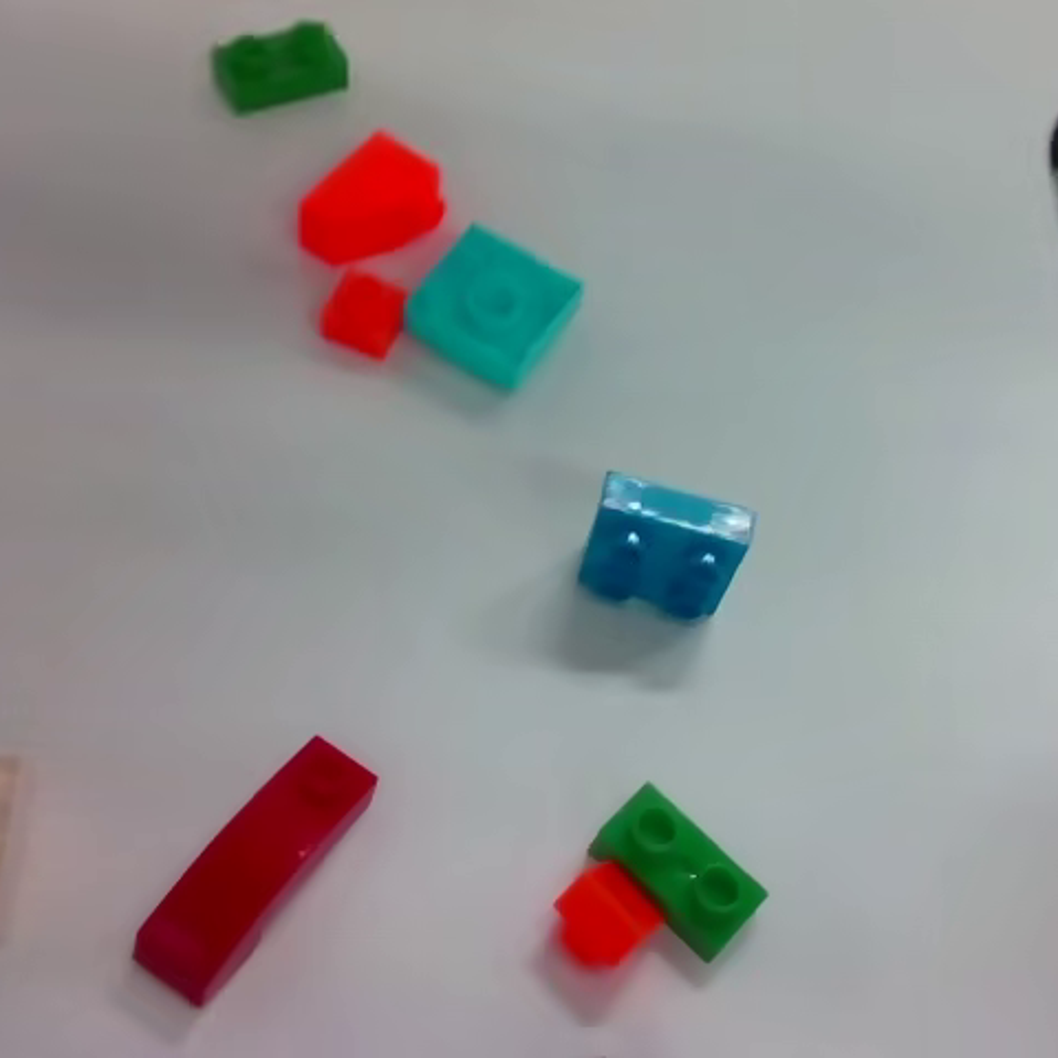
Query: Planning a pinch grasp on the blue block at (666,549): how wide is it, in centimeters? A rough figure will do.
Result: Looks like 3 centimeters.
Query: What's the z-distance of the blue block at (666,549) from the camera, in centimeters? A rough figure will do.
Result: Looks like 27 centimeters.
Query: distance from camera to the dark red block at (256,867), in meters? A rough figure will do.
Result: Depth: 0.24 meters.
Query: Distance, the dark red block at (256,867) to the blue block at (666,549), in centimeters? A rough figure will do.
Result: The distance is about 10 centimeters.
